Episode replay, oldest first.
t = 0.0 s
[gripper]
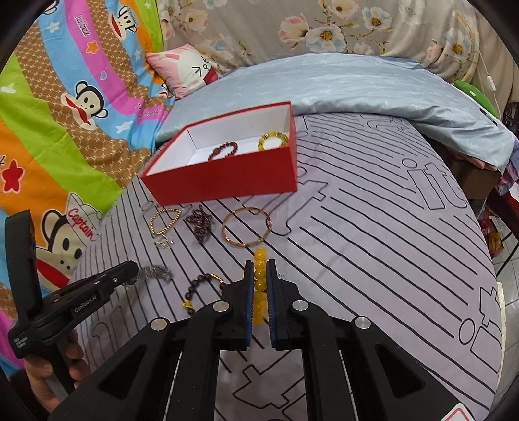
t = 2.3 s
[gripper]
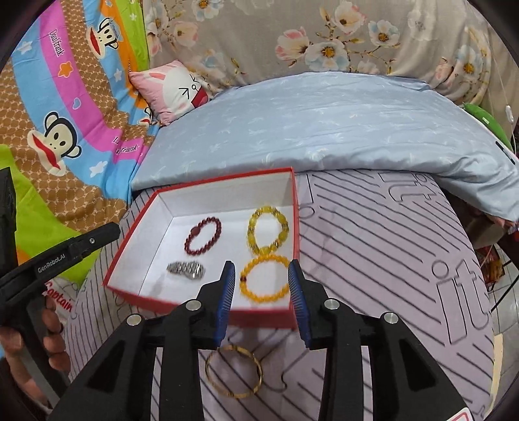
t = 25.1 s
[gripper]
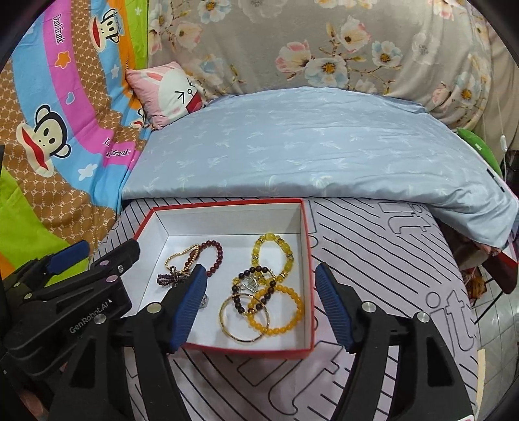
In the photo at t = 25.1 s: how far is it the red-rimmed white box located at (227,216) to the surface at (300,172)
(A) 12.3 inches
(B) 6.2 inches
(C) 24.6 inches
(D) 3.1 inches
B
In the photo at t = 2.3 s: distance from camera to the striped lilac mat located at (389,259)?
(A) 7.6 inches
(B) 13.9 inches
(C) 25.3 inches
A
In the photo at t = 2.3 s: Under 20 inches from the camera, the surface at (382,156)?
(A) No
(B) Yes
B
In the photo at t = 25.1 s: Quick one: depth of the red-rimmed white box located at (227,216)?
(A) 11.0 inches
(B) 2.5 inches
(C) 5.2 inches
A
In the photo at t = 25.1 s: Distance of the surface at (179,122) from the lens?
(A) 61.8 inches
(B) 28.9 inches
B
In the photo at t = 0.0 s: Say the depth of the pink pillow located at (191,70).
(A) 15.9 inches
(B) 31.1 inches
B
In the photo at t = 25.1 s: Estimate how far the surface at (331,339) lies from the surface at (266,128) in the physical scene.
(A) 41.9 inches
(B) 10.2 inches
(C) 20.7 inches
C
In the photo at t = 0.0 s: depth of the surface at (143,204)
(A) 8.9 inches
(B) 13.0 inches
B
